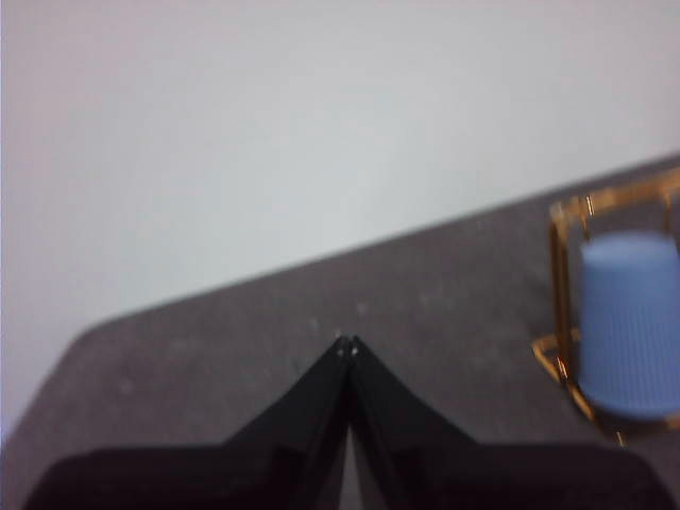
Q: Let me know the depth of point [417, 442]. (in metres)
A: I'd estimate 0.079 m.
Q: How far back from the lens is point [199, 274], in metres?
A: Looks like 0.764 m.
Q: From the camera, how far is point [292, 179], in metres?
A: 0.733 m.
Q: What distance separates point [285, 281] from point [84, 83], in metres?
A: It's about 0.384 m.
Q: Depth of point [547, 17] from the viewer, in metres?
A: 0.707 m, roughly.
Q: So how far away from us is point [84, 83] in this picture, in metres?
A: 0.651 m.
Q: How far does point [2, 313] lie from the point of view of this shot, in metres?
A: About 0.738 m from the camera.
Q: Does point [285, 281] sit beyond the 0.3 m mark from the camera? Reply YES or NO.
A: YES.
